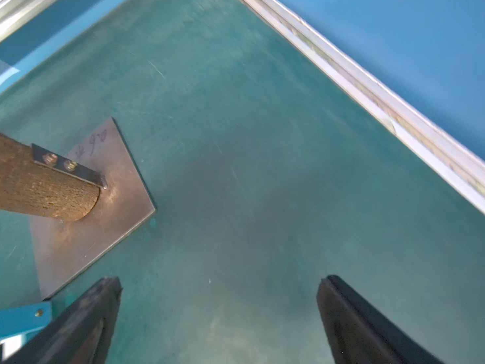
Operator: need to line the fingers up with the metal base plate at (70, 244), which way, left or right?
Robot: The answer is left.
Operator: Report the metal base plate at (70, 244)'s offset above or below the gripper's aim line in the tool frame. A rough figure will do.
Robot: It's 0.09 m down in the gripper's frame.
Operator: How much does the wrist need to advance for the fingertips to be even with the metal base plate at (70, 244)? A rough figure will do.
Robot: 0.12 m more.
